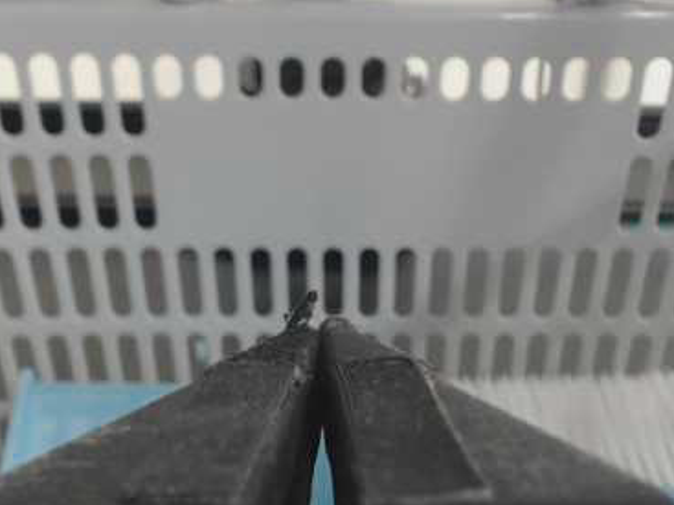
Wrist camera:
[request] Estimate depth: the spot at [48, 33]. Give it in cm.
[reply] 44.0cm
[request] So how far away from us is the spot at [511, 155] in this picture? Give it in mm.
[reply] 484mm
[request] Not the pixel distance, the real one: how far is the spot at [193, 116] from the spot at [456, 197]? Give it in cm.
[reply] 11.4cm
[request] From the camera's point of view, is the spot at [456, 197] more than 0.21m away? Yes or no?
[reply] Yes
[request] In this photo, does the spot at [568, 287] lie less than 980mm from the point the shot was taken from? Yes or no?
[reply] Yes
